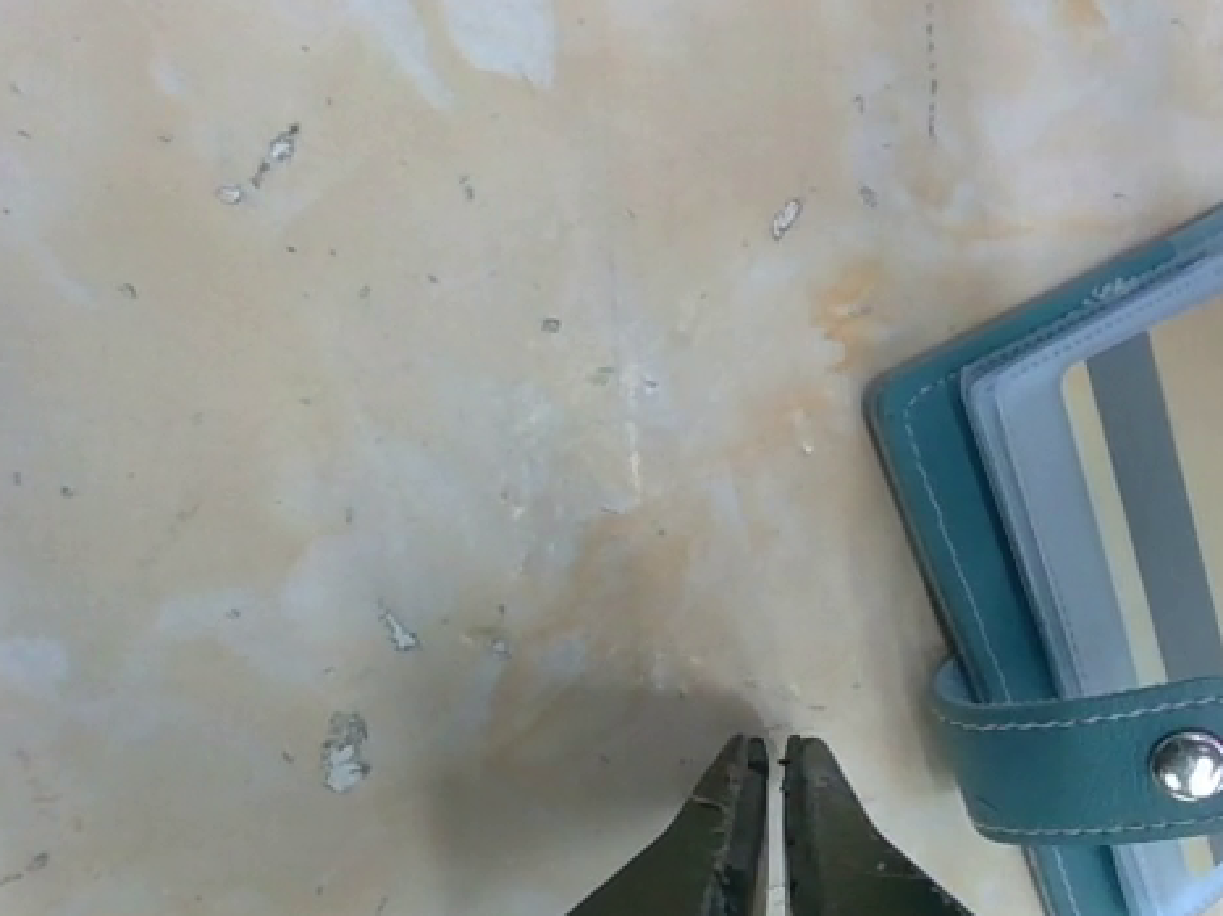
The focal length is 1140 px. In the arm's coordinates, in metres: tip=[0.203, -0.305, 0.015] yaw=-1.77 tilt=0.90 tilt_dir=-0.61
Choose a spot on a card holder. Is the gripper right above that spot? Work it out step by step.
Card holder: at (1190, 473)
Spot straight below the gripper: (755, 760)
Gap right in the image ~ 0.065 m
Gap up in the image ~ 0.040 m
Image right, in the arm's axes = (cos(yaw), sin(yaw)) = (cos(-1.77), sin(-1.77)) = (-0.198, -0.980)
Image up, in the arm's axes = (-sin(yaw), cos(yaw)) = (0.980, -0.198)
Move = gap right * image right + gap up * image up = 0.065 * (-0.198, -0.980) + 0.040 * (0.980, -0.198) = (0.026, -0.072) m
Goal = tip + move = (0.203, -0.305) + (0.026, -0.072) = (0.229, -0.377) m
Distance to move = sqrt(0.026**2 + (-0.072)**2) = 0.077 m
Lined up (within 0.02 m)? 0.077 >= 0.02, so no
